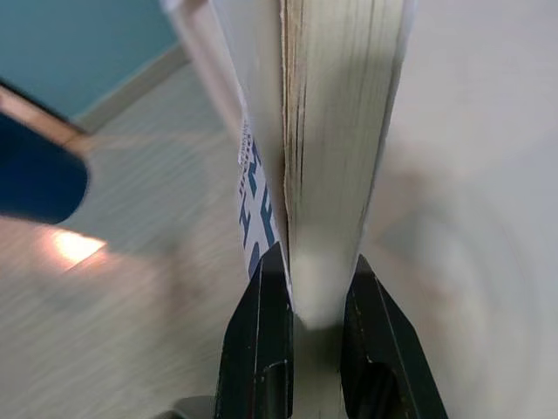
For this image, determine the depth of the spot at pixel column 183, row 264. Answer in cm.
Looks like 86.6 centimetres.

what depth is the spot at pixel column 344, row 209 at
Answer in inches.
That's 2.5 inches.

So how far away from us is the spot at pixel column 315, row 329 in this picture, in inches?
Around 2.9 inches.

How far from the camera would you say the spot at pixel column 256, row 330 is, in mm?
Close to 65 millimetres.

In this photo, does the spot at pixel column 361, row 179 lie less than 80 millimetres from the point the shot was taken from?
yes

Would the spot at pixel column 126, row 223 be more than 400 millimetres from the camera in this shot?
yes

